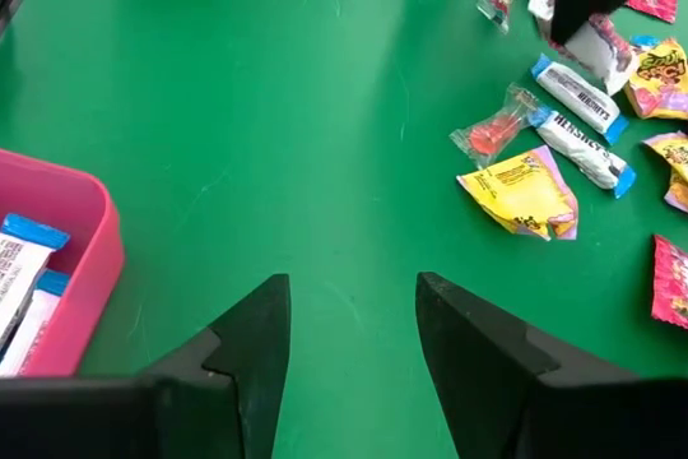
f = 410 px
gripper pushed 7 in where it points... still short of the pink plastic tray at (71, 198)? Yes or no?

No.

